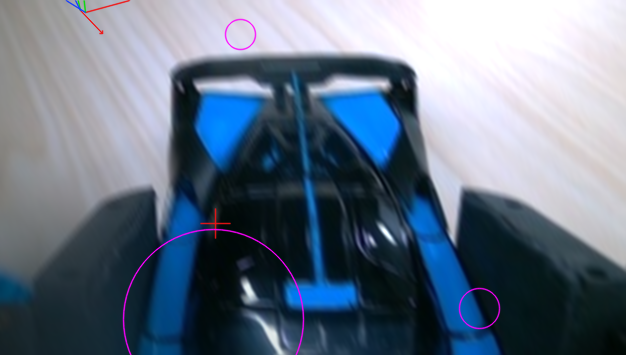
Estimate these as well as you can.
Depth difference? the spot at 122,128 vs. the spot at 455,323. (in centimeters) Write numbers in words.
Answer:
eight centimetres
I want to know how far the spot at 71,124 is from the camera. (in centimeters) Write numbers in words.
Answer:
sixteen centimetres
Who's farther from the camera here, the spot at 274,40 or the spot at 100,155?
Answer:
the spot at 274,40
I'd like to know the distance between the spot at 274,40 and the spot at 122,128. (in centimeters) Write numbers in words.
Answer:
seven centimetres
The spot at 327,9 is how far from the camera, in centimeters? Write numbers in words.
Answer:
nineteen centimetres
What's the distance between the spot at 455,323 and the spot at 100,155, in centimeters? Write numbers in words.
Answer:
thirteen centimetres
